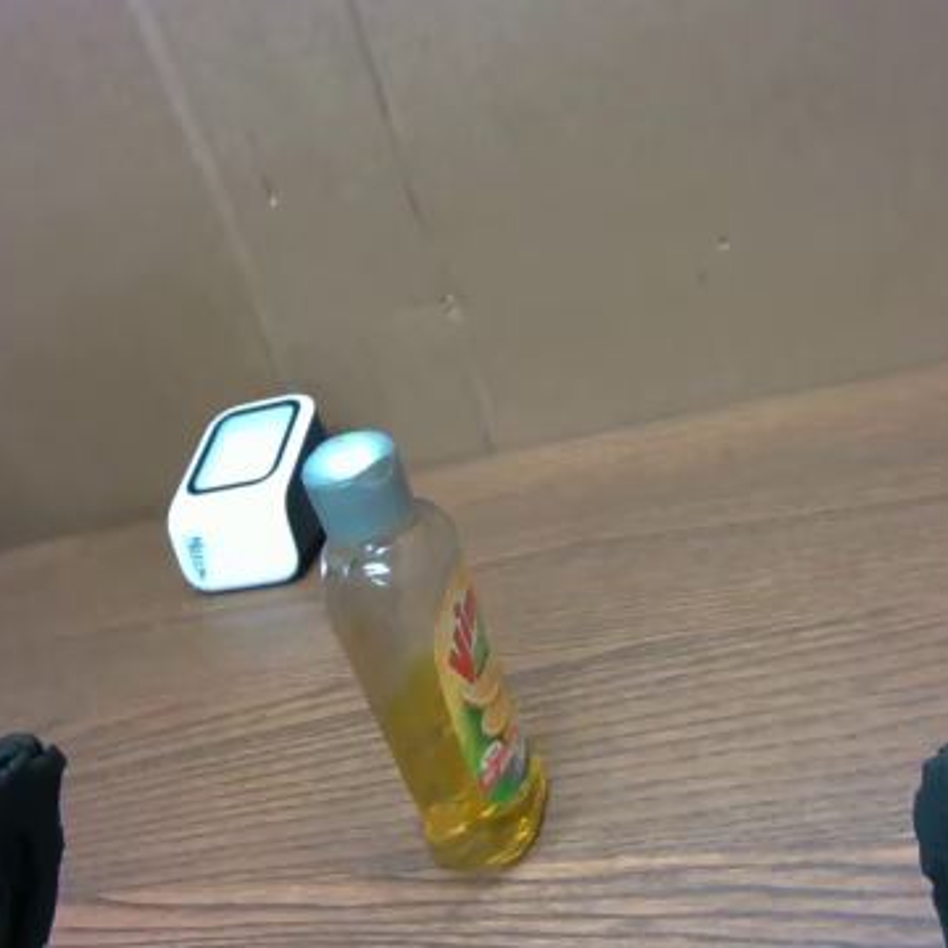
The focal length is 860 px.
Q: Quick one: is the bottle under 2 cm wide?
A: No
